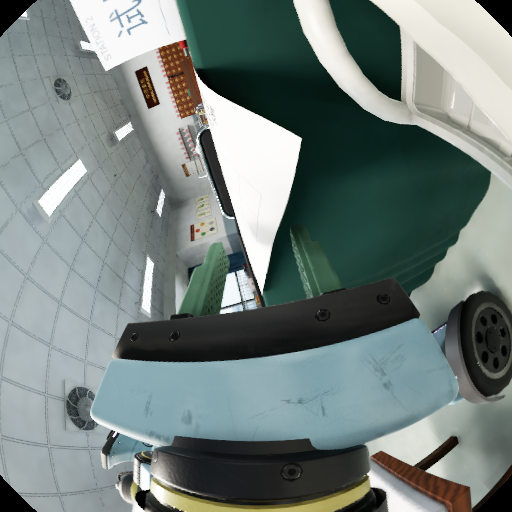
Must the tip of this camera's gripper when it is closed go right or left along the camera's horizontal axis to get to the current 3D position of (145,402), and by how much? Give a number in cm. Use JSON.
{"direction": "left", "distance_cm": 3.3}

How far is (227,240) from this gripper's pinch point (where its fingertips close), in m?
6.085

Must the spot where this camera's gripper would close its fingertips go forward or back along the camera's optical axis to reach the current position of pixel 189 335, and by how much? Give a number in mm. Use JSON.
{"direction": "back", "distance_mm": 89}

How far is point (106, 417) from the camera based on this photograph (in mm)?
36

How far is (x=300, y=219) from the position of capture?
22.9 cm

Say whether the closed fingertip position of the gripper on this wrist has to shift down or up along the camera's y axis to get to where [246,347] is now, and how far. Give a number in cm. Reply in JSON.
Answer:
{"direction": "down", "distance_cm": 3.5}

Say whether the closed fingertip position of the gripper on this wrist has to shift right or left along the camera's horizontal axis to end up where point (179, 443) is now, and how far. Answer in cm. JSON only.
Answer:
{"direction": "left", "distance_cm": 1.9}

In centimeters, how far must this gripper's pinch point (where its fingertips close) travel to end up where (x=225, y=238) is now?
601.7

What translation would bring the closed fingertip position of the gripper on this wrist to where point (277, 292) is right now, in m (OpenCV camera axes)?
(0.036, 0.072, 0.197)

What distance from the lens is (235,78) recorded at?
0.343 feet

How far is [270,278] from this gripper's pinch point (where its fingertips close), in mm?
165

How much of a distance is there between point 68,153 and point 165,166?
464.4 centimetres

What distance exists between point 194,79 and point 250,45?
484.3 cm

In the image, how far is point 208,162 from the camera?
69.0 cm

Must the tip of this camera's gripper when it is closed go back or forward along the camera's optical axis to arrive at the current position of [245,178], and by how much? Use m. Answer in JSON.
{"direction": "back", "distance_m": 0.041}

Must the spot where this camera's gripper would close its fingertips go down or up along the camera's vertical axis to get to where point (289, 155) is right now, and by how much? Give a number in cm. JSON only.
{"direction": "up", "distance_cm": 3.0}

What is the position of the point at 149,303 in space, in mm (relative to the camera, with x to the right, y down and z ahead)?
(-2154, 961, 3645)

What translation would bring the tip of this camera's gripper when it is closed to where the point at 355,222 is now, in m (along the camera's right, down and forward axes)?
(0.137, -0.038, 0.104)

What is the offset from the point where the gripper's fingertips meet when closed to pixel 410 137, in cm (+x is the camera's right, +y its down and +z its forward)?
(18.1, -13.1, 0.9)

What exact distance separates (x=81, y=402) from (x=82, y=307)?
134.5 cm
